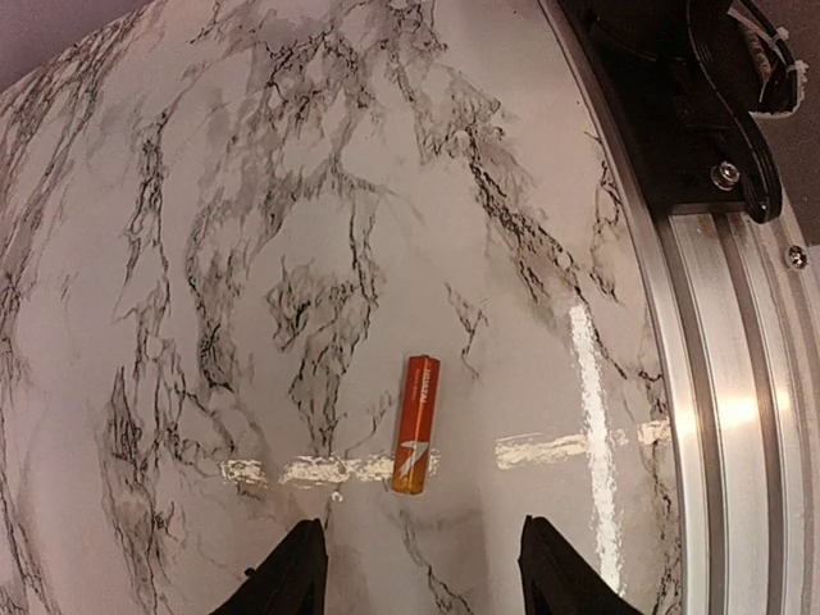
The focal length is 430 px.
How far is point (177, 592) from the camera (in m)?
0.129
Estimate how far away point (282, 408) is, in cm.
14.4
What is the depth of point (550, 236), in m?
0.149
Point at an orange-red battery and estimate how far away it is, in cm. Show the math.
Position in the image: (423, 368)
Opposite edges: (407, 494), (424, 356)
Size in the image = √((424 - 407)² + (494 - 356)²) = 139 px
Real size ≈ 4.3 cm
Distance = focal length × real size / size in the image = 430 × 4.3 / 139 = 13.3 cm
